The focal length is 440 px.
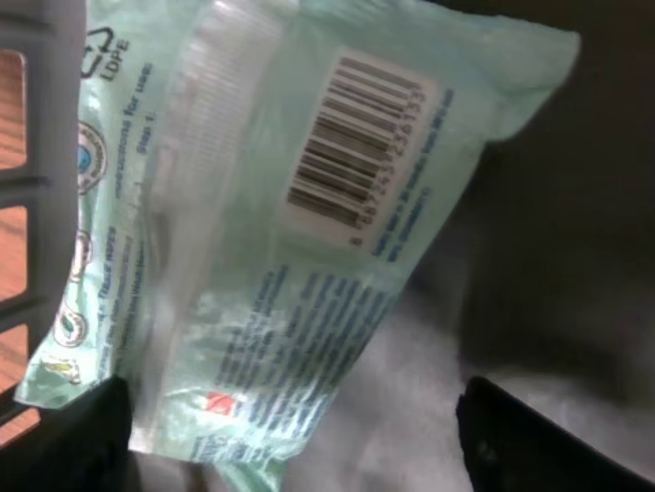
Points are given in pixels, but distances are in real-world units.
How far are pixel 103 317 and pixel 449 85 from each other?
0.076m

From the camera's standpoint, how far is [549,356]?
0.316ft

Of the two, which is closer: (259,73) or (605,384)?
(259,73)

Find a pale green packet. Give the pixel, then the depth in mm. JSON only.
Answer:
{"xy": [261, 246], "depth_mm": 74}

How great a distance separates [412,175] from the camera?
70 millimetres

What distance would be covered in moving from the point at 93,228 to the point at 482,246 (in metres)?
0.076

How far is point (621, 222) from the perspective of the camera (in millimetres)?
85

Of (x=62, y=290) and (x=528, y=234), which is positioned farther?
(x=62, y=290)

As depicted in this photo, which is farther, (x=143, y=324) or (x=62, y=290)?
(x=62, y=290)

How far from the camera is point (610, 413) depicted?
9.6 cm

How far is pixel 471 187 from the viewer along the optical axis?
0.091 meters

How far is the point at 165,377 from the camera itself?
0.086 metres

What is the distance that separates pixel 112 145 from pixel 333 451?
0.319ft

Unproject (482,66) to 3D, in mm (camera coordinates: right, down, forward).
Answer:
(24, -28, 72)

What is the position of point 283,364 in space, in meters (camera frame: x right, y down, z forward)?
(-0.009, 0.023, 0.085)

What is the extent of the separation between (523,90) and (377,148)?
1.02 inches

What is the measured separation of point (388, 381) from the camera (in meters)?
0.110

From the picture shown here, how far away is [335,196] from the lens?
0.233ft
